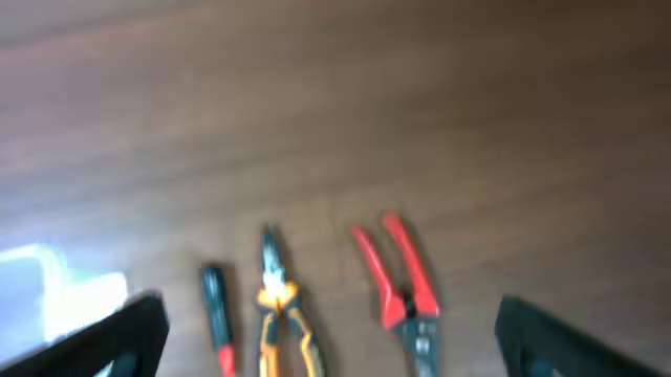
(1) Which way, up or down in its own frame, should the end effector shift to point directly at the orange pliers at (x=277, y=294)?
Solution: Go down.
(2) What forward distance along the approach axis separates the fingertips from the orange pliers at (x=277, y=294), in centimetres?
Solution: 16.5 centimetres or so.
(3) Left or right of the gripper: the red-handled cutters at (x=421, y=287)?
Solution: The answer is right.
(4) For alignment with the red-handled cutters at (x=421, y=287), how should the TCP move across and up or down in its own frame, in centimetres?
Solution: It's 8.0 centimetres right and 13.8 centimetres down.
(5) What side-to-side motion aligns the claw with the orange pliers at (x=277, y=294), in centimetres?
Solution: Probably 5.0 centimetres left.
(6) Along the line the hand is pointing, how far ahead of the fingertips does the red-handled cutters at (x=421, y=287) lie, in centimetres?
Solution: Approx. 17.0 centimetres.
